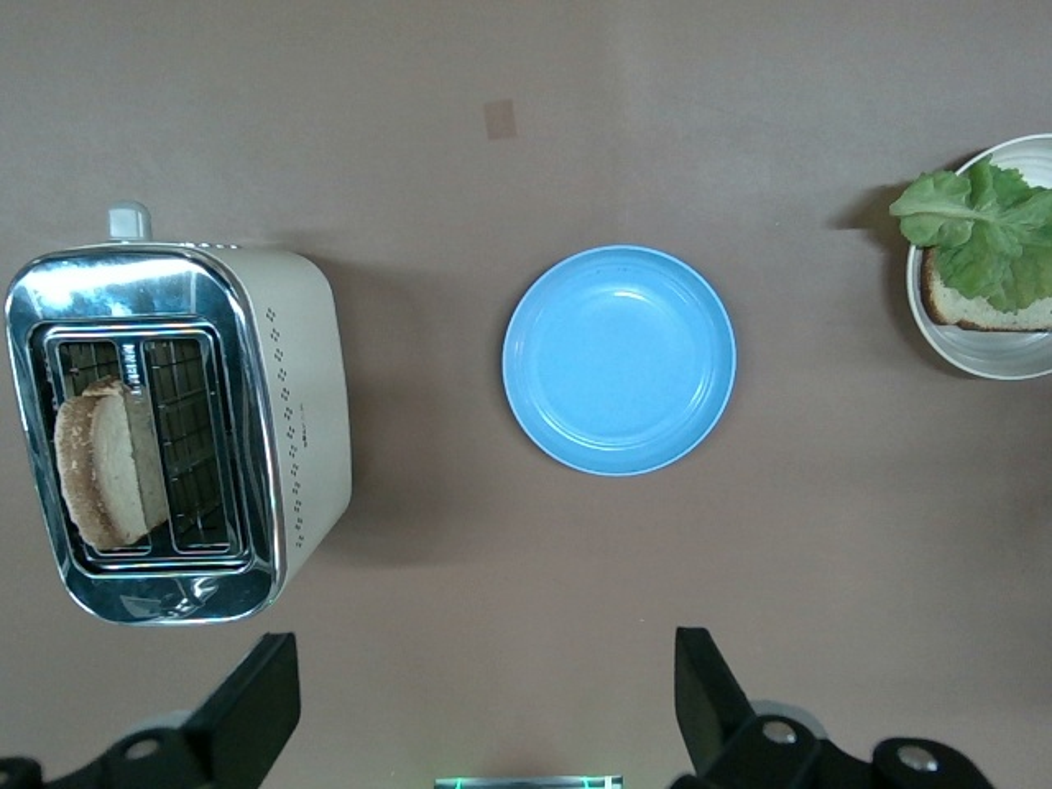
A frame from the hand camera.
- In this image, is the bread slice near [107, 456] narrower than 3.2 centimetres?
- No.
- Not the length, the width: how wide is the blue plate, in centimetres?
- 20.0 centimetres.
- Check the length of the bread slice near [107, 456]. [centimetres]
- 10.1 centimetres.
